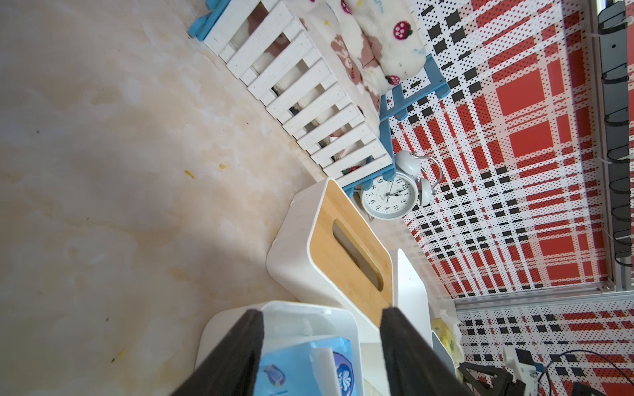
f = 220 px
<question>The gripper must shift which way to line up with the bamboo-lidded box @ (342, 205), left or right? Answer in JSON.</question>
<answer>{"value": "right"}</answer>
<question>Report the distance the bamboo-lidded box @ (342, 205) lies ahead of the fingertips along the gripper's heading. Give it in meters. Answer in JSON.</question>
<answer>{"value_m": 0.180}</answer>
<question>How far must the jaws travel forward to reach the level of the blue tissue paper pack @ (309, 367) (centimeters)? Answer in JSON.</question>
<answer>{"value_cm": 2.1}</answer>
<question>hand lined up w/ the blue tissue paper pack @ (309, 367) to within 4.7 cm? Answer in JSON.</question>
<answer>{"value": false}</answer>
